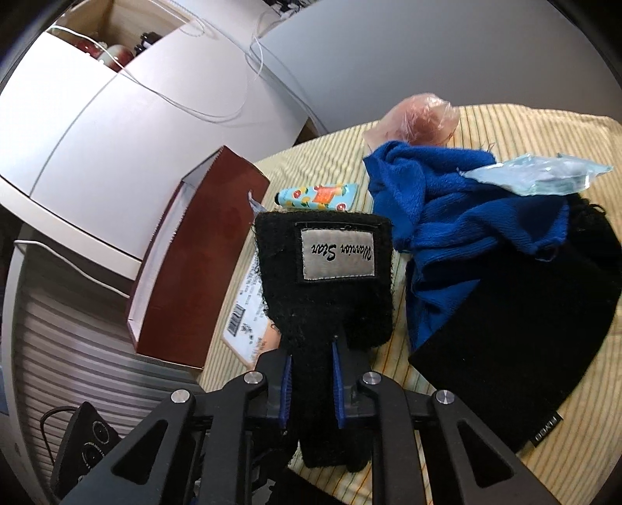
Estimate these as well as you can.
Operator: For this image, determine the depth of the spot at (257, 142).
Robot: The camera is 541 millimeters from the spot at (257, 142).
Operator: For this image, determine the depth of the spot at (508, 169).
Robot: The camera is 104 millimeters from the spot at (508, 169).
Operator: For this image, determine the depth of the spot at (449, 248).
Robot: The camera is 119 millimeters from the spot at (449, 248).
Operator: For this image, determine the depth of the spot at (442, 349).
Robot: The camera is 115 millimeters from the spot at (442, 349).
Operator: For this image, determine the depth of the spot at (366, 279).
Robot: The camera is 113 millimeters from the spot at (366, 279).
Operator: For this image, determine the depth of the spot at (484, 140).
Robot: The camera is 161 millimeters from the spot at (484, 140).
